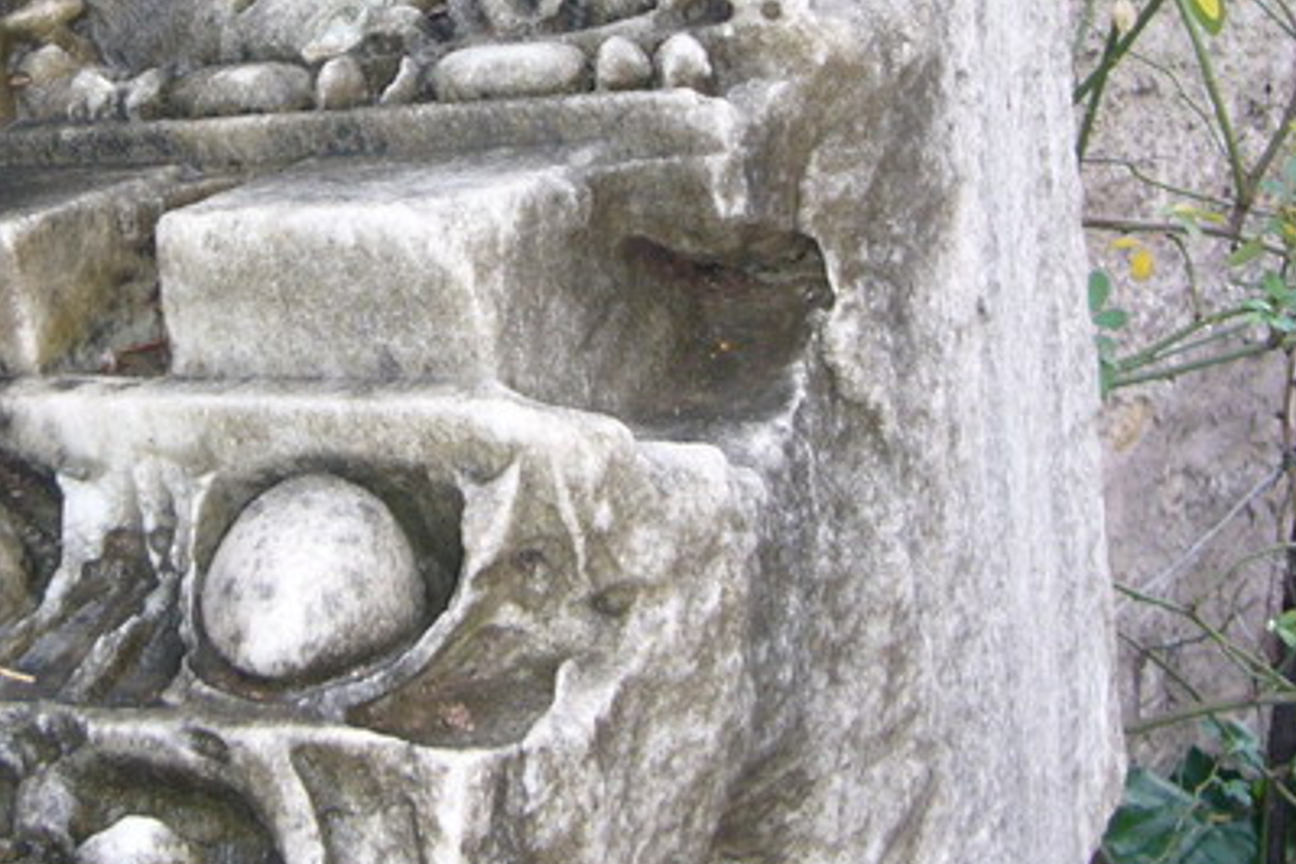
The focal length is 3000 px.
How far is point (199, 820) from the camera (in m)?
0.97
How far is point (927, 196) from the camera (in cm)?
114.8
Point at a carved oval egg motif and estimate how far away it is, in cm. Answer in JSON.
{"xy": [313, 579], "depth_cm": 98.1}
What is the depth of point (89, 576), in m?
1.05
